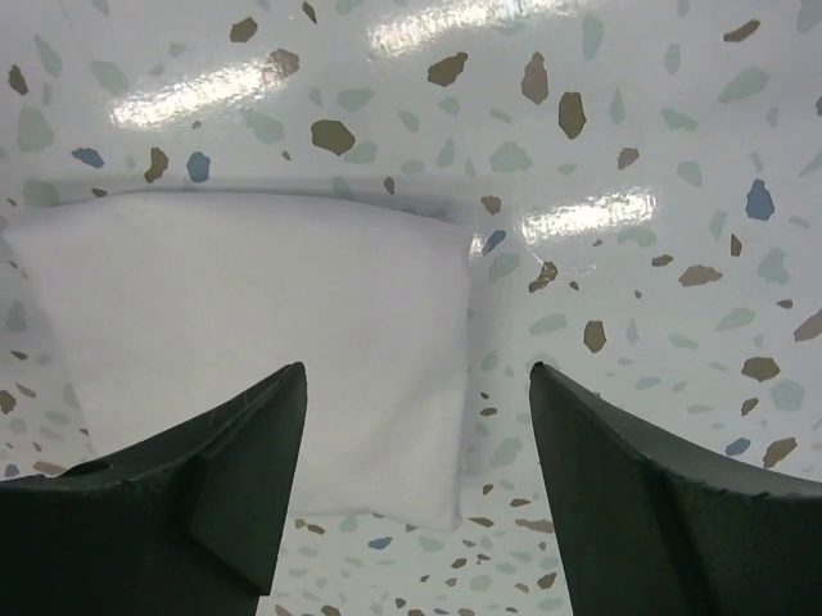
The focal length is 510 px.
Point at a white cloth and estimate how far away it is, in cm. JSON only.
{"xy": [177, 295], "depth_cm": 28.1}
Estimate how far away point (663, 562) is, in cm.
6.8
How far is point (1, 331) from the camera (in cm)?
30.5
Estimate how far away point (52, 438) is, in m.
0.343
